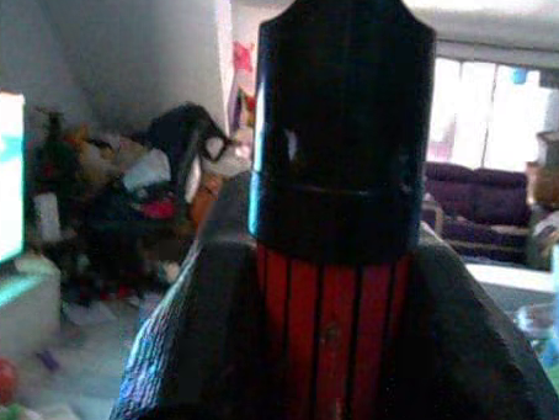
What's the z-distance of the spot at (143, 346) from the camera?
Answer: ~6.3 centimeters
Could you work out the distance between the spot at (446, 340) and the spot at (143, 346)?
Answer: ~3.8 centimeters
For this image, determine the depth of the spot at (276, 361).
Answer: ~7.0 centimeters
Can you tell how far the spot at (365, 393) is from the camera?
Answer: ~7.0 centimeters
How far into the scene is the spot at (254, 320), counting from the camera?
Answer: ~6.6 centimeters
